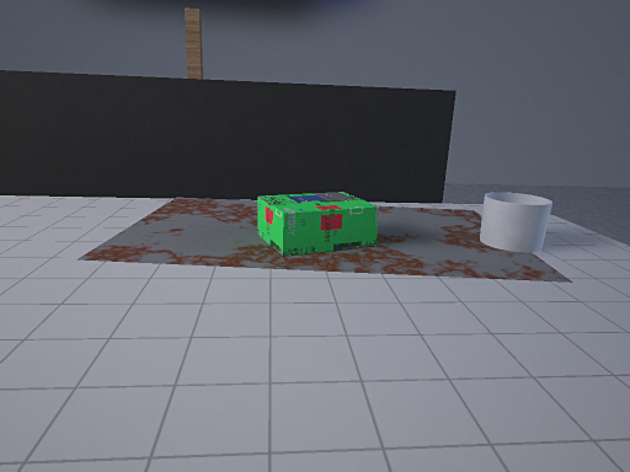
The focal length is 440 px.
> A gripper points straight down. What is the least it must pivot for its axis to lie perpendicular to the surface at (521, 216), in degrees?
89 degrees.
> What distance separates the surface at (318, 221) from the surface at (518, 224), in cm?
18 cm.
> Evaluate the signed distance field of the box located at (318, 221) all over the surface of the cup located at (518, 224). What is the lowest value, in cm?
11 cm.
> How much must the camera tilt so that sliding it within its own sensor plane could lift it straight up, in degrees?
17 degrees.
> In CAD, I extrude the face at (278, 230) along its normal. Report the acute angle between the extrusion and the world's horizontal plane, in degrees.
0 degrees.
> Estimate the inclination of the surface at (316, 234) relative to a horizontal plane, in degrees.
90 degrees.
